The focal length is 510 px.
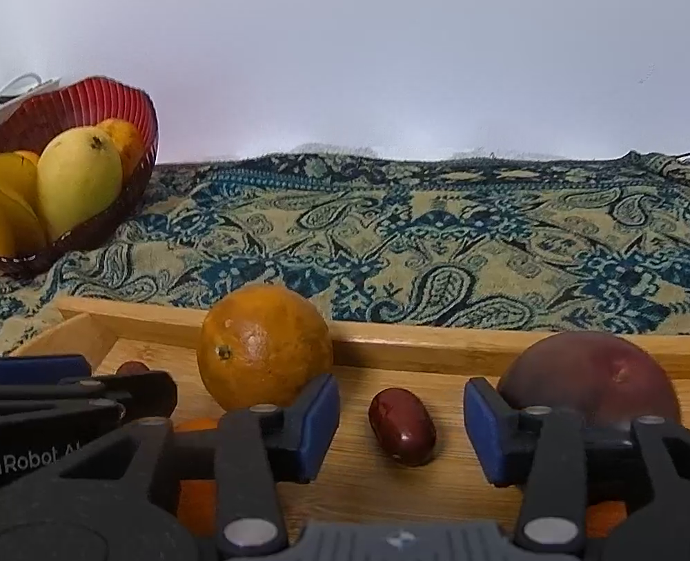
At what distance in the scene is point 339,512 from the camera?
0.17 m

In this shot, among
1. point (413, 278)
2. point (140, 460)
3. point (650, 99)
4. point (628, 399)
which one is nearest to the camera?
point (140, 460)

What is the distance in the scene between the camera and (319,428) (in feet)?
0.35

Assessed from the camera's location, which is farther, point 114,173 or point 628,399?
point 114,173

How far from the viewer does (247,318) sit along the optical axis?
0.602 feet

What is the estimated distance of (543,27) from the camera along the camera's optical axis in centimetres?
43.8

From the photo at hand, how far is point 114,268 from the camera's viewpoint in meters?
0.33

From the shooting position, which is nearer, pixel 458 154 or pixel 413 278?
pixel 413 278

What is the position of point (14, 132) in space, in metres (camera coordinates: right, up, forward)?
(-0.354, 0.150, 0.447)

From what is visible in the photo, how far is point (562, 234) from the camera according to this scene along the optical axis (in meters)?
0.31

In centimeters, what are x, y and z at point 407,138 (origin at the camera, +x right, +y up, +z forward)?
(6.5, 15.2, 53.4)

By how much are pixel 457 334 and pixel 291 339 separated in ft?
0.23

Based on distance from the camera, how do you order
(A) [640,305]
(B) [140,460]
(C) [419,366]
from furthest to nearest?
(A) [640,305]
(C) [419,366]
(B) [140,460]

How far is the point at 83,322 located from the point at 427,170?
31.8 centimetres

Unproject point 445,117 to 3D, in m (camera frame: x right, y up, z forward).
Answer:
(0.103, 0.170, 0.512)

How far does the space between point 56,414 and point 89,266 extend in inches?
9.85

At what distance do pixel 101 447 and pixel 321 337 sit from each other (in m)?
0.11

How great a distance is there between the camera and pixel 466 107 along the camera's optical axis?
0.50 meters

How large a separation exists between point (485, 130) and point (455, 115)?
3.5 centimetres

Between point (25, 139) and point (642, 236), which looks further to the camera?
point (25, 139)

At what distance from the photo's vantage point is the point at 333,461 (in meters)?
0.18

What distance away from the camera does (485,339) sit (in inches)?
7.95

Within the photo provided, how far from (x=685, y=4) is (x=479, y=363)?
17.95 inches
